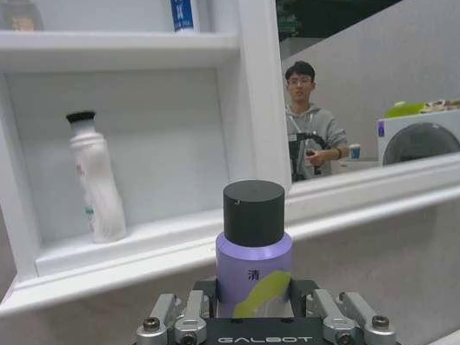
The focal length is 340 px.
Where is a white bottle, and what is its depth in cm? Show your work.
Location: (89, 144)
Edge pixels: (82, 112), (111, 241)
Apparent span = √((111 − 82)² + (241 − 112)²) = 132 px
Real span ≈ 14.6 cm
Distance from the camera = focal length × real span ÷ apparent span = 340 × 14.6 ÷ 132 = 37.6 cm
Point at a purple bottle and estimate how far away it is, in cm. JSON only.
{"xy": [253, 246], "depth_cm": 17.8}
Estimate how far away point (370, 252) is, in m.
0.67
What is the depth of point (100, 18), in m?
0.42
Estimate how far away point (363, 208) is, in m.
0.50
